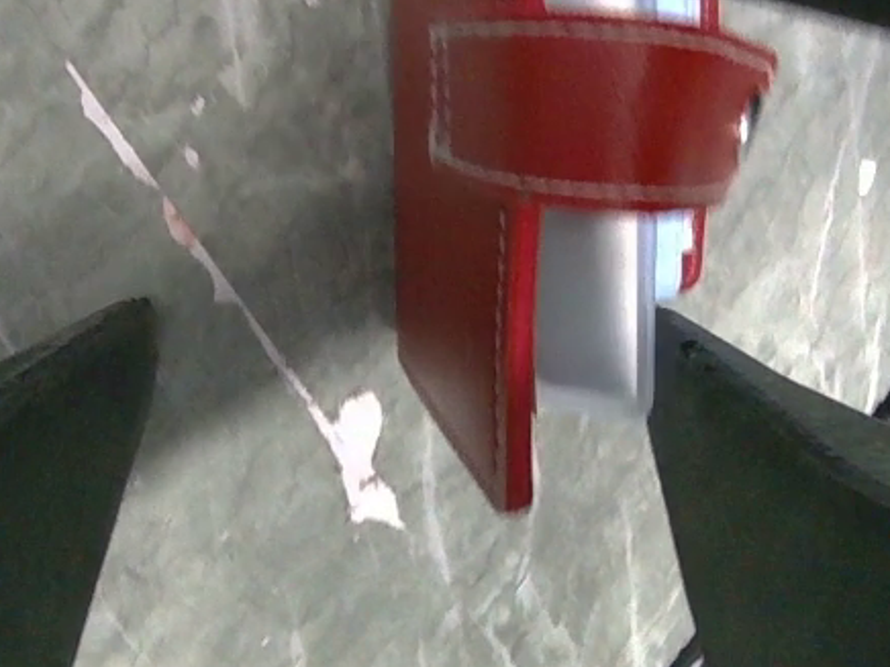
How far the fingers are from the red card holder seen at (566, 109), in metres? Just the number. 0.063
